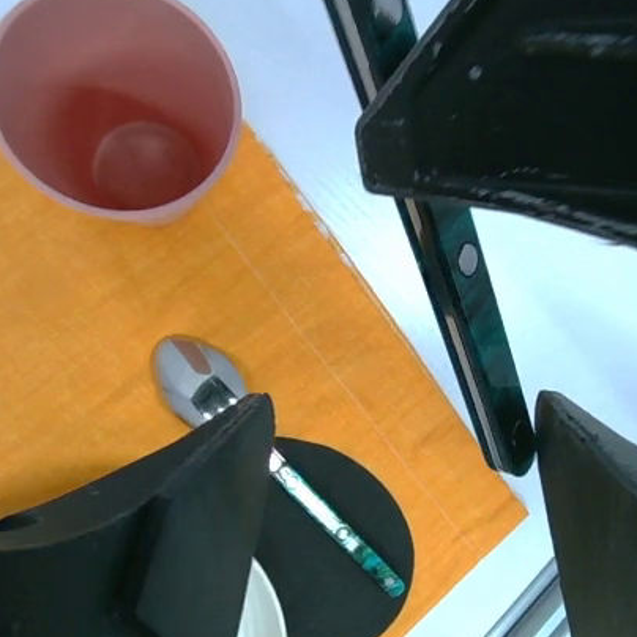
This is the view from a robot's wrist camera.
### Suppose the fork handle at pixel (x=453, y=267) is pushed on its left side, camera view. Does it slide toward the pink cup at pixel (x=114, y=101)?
no

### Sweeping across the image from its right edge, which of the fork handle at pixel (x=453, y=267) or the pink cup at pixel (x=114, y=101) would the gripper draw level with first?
the fork handle

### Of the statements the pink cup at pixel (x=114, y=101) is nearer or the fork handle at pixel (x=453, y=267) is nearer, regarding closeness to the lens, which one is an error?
the pink cup is nearer

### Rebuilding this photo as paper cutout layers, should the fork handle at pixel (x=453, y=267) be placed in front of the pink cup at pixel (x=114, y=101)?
yes

